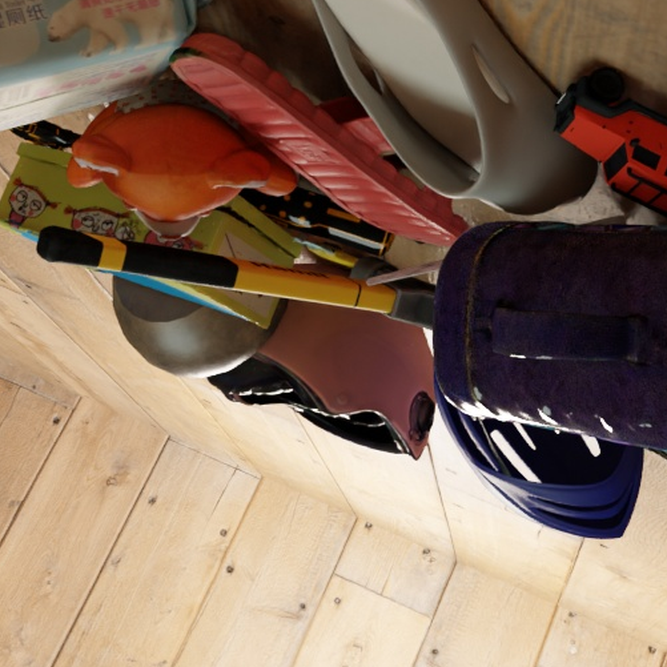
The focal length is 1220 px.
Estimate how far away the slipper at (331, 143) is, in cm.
79.8
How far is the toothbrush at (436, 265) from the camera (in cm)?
82.9
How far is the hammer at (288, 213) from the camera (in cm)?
97.4
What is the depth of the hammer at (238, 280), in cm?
84.2
